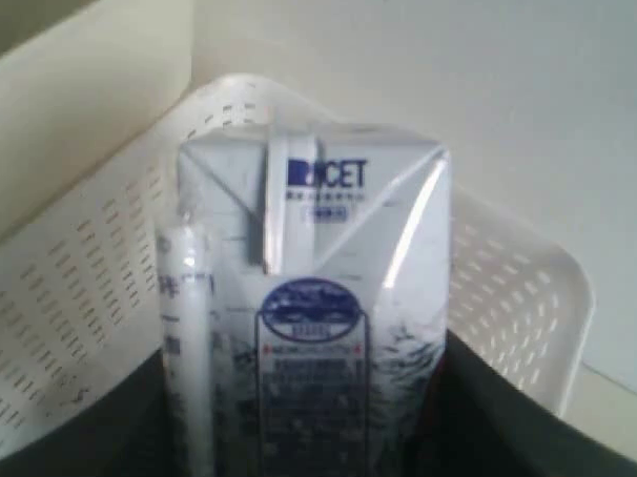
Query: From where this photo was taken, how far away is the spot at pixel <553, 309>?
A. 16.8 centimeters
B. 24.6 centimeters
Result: A. 16.8 centimeters
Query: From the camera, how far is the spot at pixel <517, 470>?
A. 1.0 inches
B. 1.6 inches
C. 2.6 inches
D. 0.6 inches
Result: C. 2.6 inches
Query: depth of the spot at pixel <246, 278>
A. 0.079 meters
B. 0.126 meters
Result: A. 0.079 meters
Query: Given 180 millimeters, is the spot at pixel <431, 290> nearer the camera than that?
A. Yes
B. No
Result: A. Yes
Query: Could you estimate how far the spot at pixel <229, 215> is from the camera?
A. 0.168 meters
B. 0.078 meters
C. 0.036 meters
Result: B. 0.078 meters
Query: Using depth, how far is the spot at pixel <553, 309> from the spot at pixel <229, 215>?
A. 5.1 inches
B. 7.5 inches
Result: A. 5.1 inches
